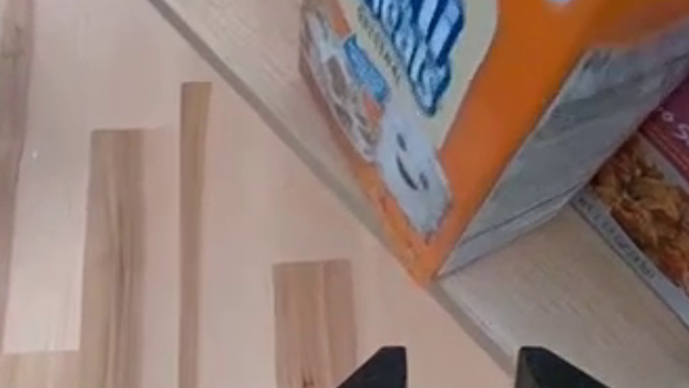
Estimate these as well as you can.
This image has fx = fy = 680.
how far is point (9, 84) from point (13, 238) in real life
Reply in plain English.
Estimated: 3.2 inches.

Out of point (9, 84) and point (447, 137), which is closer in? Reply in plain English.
That would be point (447, 137).

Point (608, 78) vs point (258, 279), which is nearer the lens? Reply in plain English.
Point (608, 78).

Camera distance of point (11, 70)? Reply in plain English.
The depth is 14.2 inches.

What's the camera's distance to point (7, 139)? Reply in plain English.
Point (7, 139) sits about 13.6 inches away.

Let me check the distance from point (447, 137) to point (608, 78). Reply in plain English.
I'd say 1.4 inches.

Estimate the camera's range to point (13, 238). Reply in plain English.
It's about 12.9 inches away.

